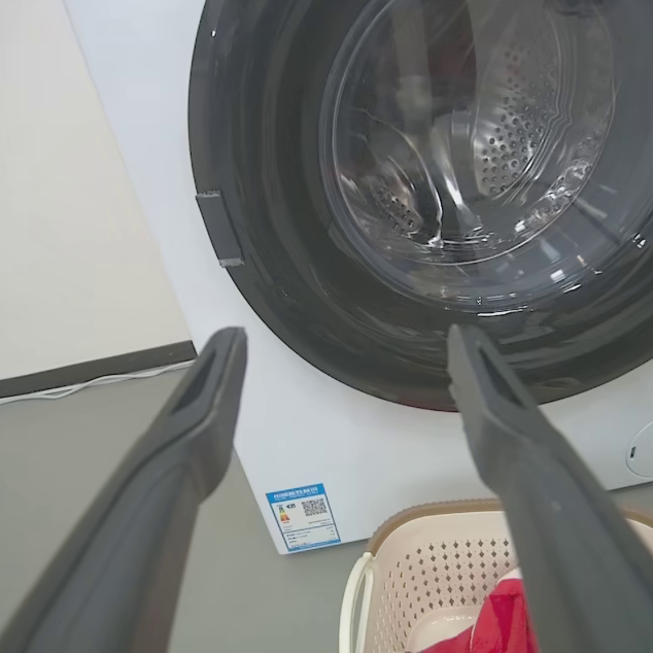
How wide should I open the fingers to get around the blue-edged label at [300, 505] in centimeters? Digits only. 6.8
What is the direct line distance between the big white front-loading washer at [469, 121] and the basket at [437, 558] in centimeters? Digits only. 44.3
please estimate depth for the blue-edged label at [300, 505]
[centimeters] Digits only. 58.8
Tell me the distance from the viewpoint to the big white front-loading washer at [469, 121]. [centimeters] Digits only. 43.3
